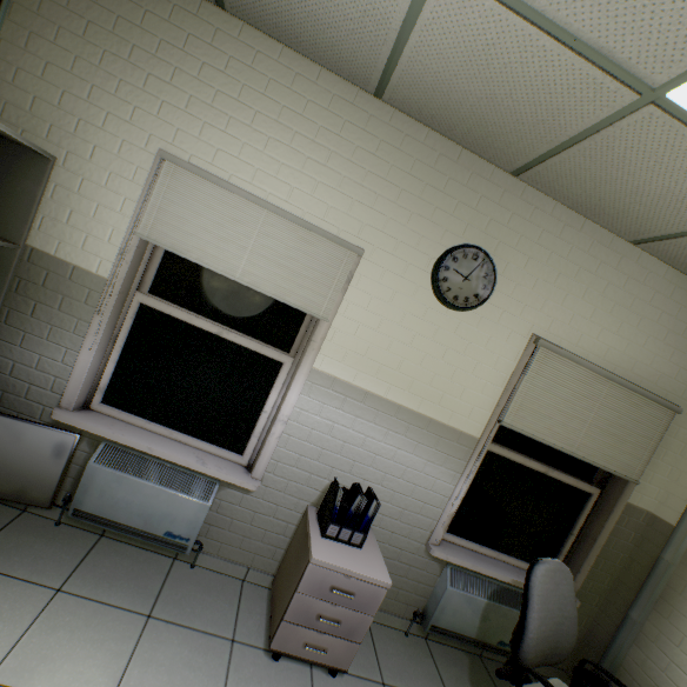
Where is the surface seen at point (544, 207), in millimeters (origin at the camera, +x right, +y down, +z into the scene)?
(1354, -915, 2627)

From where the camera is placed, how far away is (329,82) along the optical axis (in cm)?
235

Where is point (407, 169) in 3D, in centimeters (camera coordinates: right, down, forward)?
(41, -111, 247)

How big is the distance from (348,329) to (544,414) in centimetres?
155

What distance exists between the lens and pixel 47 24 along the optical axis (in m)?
2.10

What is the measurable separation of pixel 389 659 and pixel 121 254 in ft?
10.4

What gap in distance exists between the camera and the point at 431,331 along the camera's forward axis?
261 centimetres

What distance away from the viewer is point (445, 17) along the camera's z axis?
1638mm

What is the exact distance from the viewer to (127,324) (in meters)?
2.43

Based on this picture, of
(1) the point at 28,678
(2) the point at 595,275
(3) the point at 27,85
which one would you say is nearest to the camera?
(1) the point at 28,678

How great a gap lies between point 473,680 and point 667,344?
9.37ft

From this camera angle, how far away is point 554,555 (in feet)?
10.2

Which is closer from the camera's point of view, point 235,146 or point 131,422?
point 235,146

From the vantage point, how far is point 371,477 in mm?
2671

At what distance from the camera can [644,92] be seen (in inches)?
63.0

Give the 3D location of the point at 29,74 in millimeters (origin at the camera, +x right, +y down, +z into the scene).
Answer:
(-1760, -1503, 2113)

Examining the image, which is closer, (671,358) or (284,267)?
(284,267)

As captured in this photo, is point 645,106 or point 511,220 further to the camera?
point 511,220

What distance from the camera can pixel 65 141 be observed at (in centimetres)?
217

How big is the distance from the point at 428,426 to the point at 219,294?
5.68ft

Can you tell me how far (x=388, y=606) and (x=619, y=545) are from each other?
1.92 m

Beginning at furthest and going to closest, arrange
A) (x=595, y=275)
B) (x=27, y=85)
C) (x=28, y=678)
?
1. (x=595, y=275)
2. (x=27, y=85)
3. (x=28, y=678)

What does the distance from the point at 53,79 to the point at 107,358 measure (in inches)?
63.6
